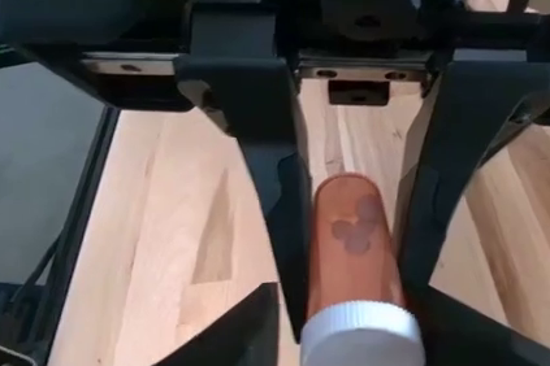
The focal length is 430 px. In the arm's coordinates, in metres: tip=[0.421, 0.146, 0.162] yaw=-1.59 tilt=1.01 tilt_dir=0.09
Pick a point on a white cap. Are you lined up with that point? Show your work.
White cap: at (362, 349)
Where the gripper would land if it went straight down: (349, 298)
Offset right in the image ≈ 0.002 m
Offset up in the image ≈ -0.019 m
Image right, in the arm's axes = (cos(yaw), sin(yaw)) = (cos(-1.59), sin(-1.59)) = (-0.019, -1.000)
Image up, in the arm's axes = (-sin(yaw), cos(yaw)) = (1.000, -0.019)
Move = offset right × image right + offset up × image up = 0.002 × (-0.019, -1.000) + (-0.019) × (1.000, -0.019) = (-0.019, -0.002) m
Goal = tip + move = (0.421, 0.146) + (-0.019, -0.002) = (0.402, 0.144) m
Distance to move = √((-0.019)² + (-0.002)²) = 0.019 m
Lined up (within 0.02 m)? 0.019 < 0.02, so yes
